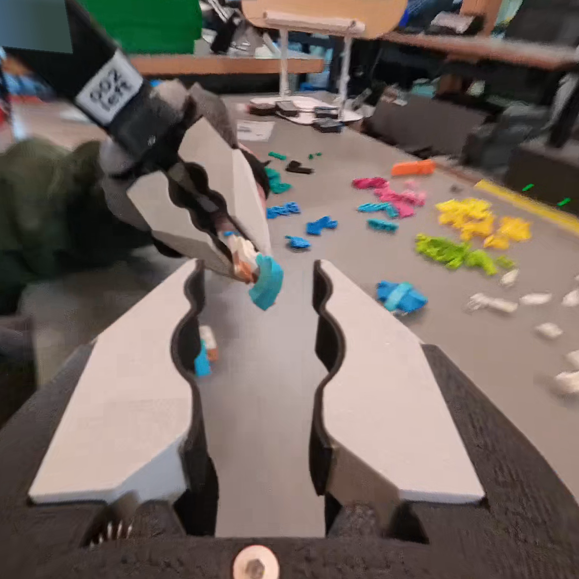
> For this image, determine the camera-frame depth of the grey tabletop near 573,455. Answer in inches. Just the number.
9.4
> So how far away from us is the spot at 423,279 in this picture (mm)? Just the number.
376
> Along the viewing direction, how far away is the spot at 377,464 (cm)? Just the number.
6.8
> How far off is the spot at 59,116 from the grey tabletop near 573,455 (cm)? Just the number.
85.1
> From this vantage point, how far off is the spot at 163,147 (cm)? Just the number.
23.7
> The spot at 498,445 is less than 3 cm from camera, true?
no
